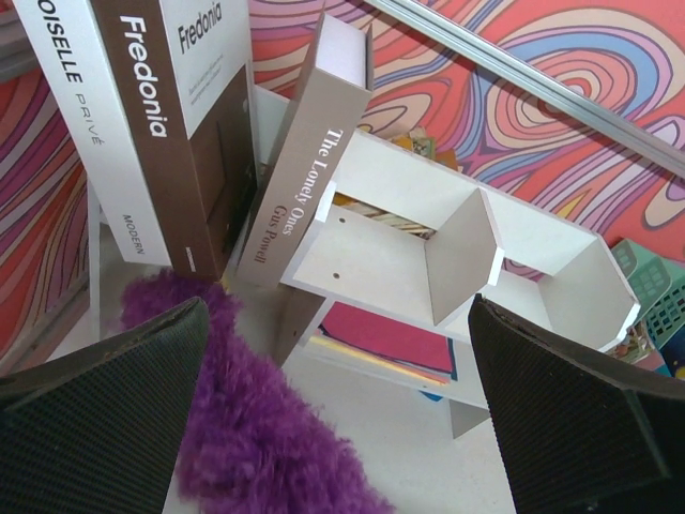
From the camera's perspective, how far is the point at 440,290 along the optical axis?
496 mm

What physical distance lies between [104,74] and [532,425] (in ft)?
0.946

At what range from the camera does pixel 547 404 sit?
94 mm

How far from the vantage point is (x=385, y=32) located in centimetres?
64.8

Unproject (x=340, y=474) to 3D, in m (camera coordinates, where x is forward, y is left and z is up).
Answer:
(0.365, 0.002, -0.191)

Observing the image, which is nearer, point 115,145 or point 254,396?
point 115,145

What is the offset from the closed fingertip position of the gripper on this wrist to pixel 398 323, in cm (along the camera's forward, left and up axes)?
(46.2, -8.3, -8.0)

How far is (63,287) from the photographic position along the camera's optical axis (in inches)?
24.42

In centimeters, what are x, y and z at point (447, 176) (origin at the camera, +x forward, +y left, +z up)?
(49.0, -12.2, 9.4)

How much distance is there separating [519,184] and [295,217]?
1.956 feet

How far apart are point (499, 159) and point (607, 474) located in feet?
2.531

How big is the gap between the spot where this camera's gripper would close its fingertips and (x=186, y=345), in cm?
5.2

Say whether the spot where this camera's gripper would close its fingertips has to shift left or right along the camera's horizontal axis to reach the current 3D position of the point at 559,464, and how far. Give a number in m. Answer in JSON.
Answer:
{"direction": "right", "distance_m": 0.048}

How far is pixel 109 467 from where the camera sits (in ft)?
0.281

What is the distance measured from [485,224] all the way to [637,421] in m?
0.416

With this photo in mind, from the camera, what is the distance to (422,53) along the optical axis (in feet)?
2.183

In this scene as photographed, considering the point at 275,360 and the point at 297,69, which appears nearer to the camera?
the point at 275,360

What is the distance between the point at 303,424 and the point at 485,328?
291 mm

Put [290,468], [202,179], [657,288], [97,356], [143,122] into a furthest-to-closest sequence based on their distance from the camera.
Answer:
[657,288], [290,468], [202,179], [143,122], [97,356]

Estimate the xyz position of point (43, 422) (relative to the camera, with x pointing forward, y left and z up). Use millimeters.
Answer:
(66, 48, -26)

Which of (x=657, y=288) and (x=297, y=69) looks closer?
(x=297, y=69)

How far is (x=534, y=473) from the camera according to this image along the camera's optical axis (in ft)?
0.328

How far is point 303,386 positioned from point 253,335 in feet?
0.365

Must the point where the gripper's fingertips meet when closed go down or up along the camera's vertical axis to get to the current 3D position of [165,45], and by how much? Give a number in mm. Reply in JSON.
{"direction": "up", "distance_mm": 139}

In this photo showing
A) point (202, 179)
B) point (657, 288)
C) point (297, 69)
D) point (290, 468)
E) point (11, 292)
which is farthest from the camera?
point (657, 288)

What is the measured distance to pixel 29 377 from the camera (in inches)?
3.06

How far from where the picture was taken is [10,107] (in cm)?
37.5
